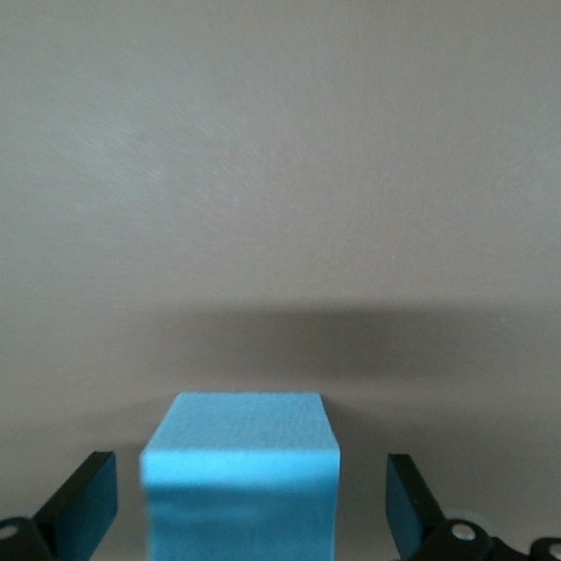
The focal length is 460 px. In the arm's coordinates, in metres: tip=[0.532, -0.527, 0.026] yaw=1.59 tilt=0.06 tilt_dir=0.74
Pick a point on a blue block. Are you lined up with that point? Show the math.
Blue block: at (239, 466)
Where the gripper would land: (253, 462)
Offset right in the image: about -0.003 m
Offset up in the image: about 0.012 m
Image right, in the arm's axes = (cos(yaw), sin(yaw)) = (cos(1.59), sin(1.59)) = (-0.019, 1.000)
Image up, in the arm's axes = (-sin(yaw), cos(yaw)) = (-1.000, -0.019)
Move = offset right * image right + offset up * image up = -0.003 * (-0.019, 1.000) + 0.012 * (-1.000, -0.019) = (-0.012, -0.003) m
Target = tip + move = (0.532, -0.527) + (-0.012, -0.003) = (0.520, -0.530) m
Length of the move = sqrt((-0.012)^2 + (-0.003)^2) = 0.012 m
Lined up (within 0.02 m)? 0.012 < 0.02, so yes
